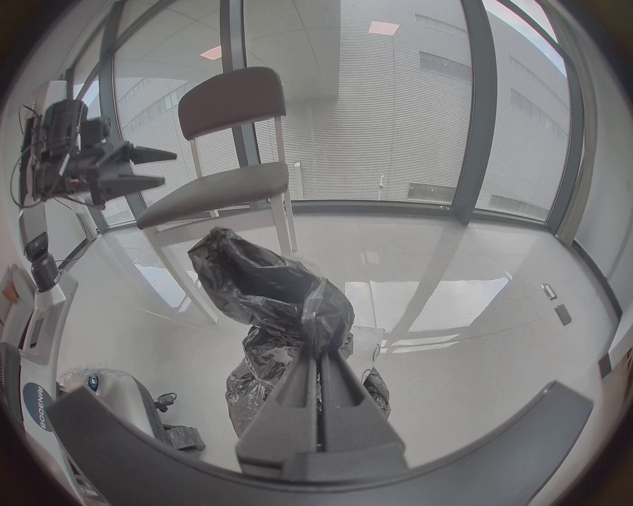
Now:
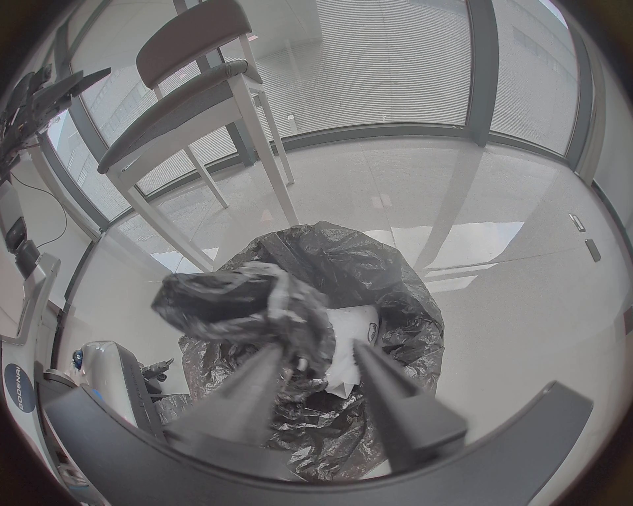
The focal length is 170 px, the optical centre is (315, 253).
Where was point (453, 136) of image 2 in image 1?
[439, 215]
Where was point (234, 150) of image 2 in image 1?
hidden
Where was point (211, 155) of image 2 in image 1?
hidden
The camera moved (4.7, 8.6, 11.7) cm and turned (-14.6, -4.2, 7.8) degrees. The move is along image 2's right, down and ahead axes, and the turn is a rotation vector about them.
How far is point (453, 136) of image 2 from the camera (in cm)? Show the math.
Match in image 1: (439, 215)
Lens distortion: too large to triangulate
Depth ≈ 74.8 cm
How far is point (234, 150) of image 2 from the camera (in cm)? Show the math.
Match in image 1: hidden, so can't triangulate
Depth ≈ 98.8 cm
